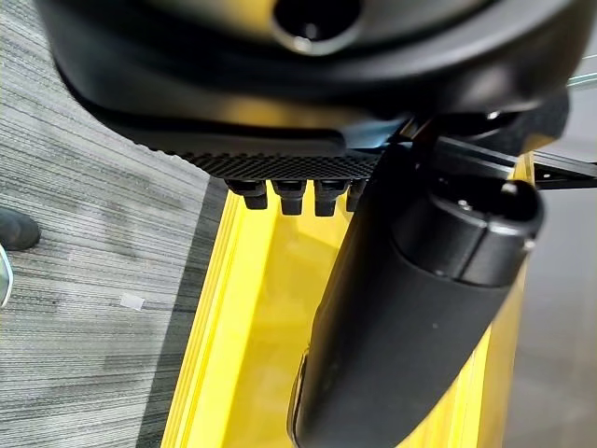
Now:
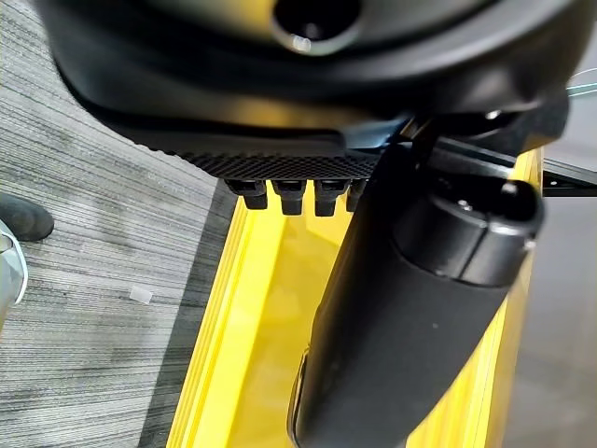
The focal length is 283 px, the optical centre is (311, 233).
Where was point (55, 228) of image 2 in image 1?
[42, 236]
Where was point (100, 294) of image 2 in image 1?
[90, 302]
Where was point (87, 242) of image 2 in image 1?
[75, 250]
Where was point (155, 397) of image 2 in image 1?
[150, 404]
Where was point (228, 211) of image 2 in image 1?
[218, 214]
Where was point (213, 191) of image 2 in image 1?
[203, 195]
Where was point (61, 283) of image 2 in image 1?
[49, 291]
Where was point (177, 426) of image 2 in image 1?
[170, 433]
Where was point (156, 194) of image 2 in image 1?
[144, 200]
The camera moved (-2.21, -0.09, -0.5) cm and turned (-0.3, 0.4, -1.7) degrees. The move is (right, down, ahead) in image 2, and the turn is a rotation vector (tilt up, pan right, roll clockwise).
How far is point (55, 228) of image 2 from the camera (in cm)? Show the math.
Match in image 1: (42, 236)
Lens distortion: small
Without the rotation = (42, 236) rotated by (0.3, -0.4, 1.7) degrees = (38, 226)
Disparity in x = 38 - 55 = -17 px
Pixels from centre = 38 - 311 = -273 px
Depth = (focal length * move right - pixels from centre * move ahead) / disparity = (283 * (-2.21) - (-273) * (-0.5)) / (-17) = (-625.43 - 136.5) / (-17) = -761.93 / (-17) = 44.8 cm
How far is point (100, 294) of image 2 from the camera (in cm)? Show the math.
Match in image 1: (90, 302)
Lens distortion: small
Without the rotation = (90, 302) rotated by (0.3, -0.4, 1.7) degrees = (85, 294)
Disparity in x = 85 - 100 = -15 px
Pixels from centre = 85 - 311 = -226 px
Depth = (focal length * move right - pixels from centre * move ahead) / disparity = (283 * (-2.21) - (-226) * (-0.5)) / (-15) = (-625.43 - 113) / (-15) = -738.43 / (-15) = 49.2 cm
